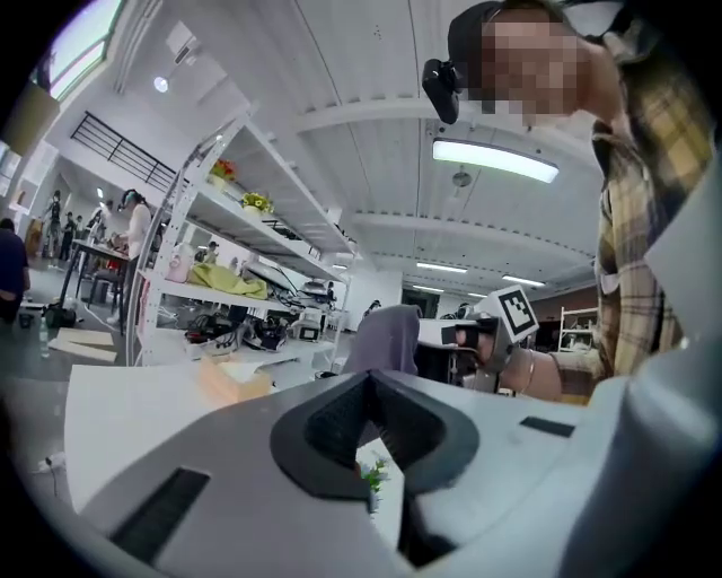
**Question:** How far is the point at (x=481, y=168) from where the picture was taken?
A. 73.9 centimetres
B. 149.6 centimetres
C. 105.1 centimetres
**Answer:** B

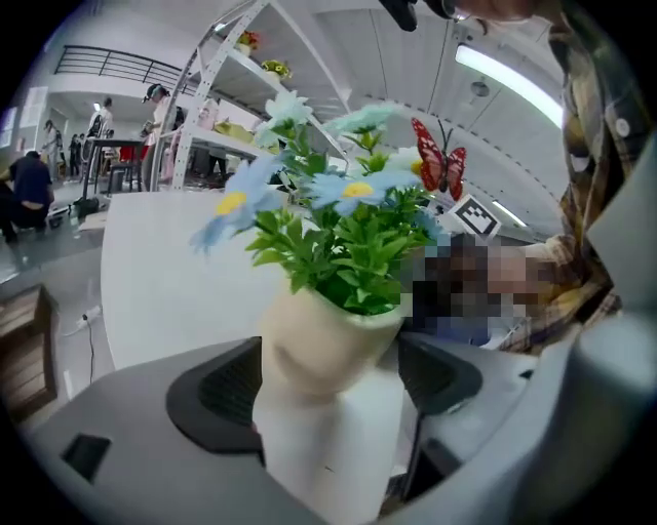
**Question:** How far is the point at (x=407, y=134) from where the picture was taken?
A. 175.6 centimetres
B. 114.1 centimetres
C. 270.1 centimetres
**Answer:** C

